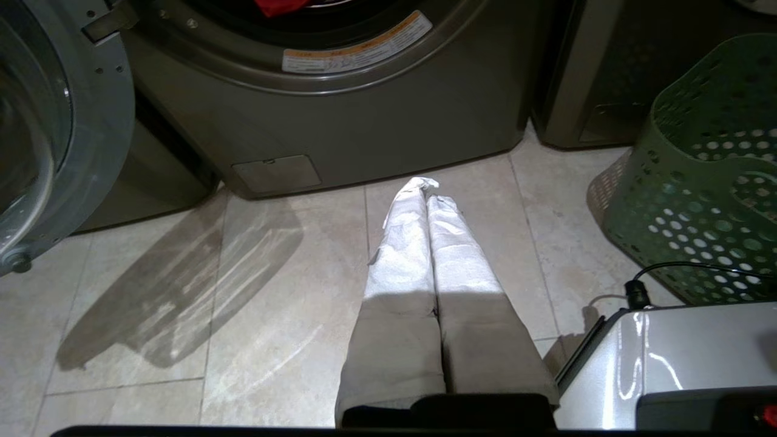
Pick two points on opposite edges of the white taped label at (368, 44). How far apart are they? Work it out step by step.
Actual size ≈ 23.5 cm
Endpoints: (284, 70), (431, 26)
Apparent size = √((431 − 284)² + (70 − 26)²) = 153 px
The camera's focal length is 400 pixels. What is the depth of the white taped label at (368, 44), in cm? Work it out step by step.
Distance from the camera = focal length × actual size ÷ apparent size = 400 × 23.5 ÷ 153 = 61.4 cm
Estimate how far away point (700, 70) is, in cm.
57.3
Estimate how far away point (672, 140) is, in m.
0.718
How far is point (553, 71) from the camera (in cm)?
70.5
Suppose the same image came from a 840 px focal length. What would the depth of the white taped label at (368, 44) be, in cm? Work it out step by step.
Distance from the camera = focal length × actual size ÷ apparent size = 840 × 23.5 ÷ 153 = 129.0 cm
